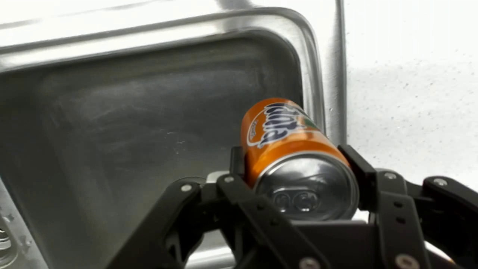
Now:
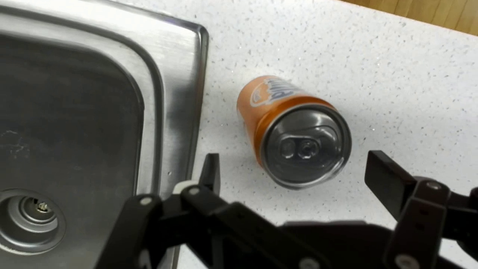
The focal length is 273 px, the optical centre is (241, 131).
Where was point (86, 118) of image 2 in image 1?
[222, 103]
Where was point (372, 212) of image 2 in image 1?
out of view
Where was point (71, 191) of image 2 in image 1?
[223, 168]
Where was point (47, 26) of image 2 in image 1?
[224, 22]
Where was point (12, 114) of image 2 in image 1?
[169, 118]
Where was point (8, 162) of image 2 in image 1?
[174, 158]
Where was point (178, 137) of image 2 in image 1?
[332, 77]
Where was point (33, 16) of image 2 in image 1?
[215, 17]
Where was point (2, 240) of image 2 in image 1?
hidden
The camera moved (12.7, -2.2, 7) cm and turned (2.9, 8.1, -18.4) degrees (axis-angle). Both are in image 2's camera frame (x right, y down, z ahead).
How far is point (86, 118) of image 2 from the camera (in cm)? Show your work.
Match in image 1: (222, 103)
Lens distortion: small
With the camera's turn undone = (222, 103) rotated by (-2.9, -8.1, 18.4) degrees = (191, 105)
Shift in x = 191 - 86 = 105 px
Pixels from centre = 191 - 241 = -50 px
Depth = (focal length * move right - pixels from centre * move ahead) / shift = (273 * 12.7 - (-50) * 7) / 105 = (3467.1 - (-350)) / 105 = 3817.1 / 105 = 36.4 cm
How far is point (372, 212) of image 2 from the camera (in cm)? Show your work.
Match in image 1: out of view, so can't triangulate
Depth by eye ~ 30.9 cm
